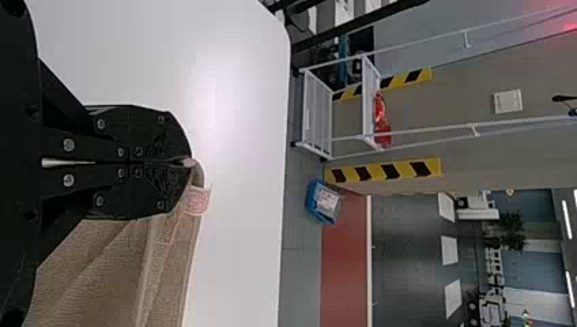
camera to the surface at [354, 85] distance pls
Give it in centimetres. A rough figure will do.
Roughly 222 cm.
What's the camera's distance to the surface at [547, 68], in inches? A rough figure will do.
Roughly 61 in.
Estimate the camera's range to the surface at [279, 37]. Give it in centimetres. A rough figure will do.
It's 53 cm away.
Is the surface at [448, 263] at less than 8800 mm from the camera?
Yes
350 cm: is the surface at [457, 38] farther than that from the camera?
No
